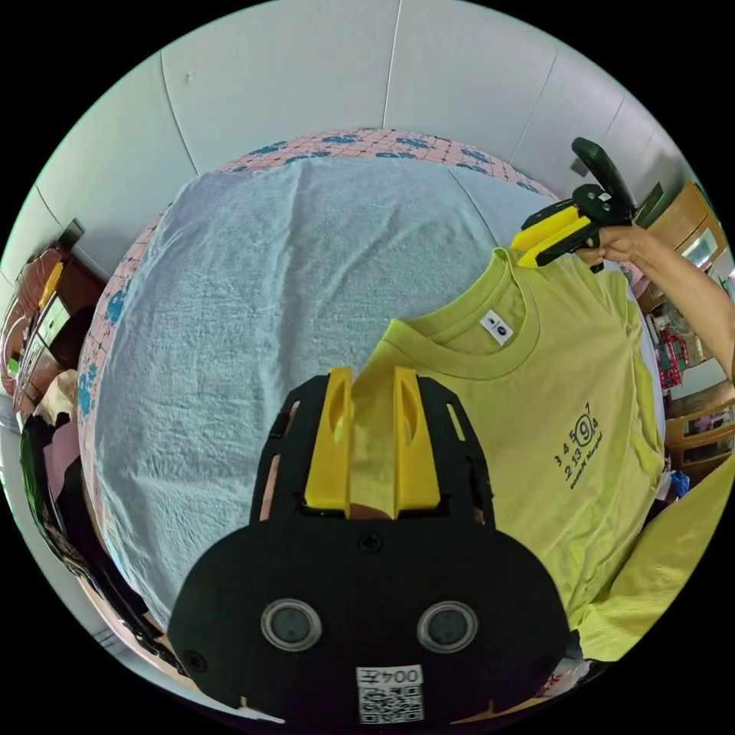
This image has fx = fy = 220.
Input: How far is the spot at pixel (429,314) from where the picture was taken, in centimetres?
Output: The camera is 21.4 centimetres from the spot at pixel (429,314).
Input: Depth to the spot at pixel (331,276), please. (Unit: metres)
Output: Close to 0.217 metres.
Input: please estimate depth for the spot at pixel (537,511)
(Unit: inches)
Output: The depth is 6.4 inches.
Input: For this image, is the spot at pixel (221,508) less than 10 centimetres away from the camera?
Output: No
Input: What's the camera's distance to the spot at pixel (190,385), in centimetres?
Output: The spot at pixel (190,385) sits about 17.5 centimetres away.
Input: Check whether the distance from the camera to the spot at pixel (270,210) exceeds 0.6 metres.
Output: No
